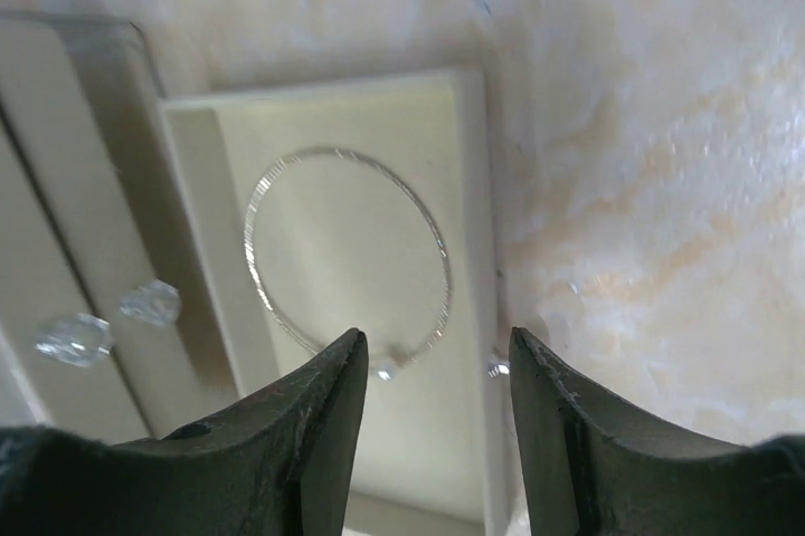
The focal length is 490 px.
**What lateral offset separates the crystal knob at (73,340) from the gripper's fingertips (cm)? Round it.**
14 centimeters to the left, approximately.

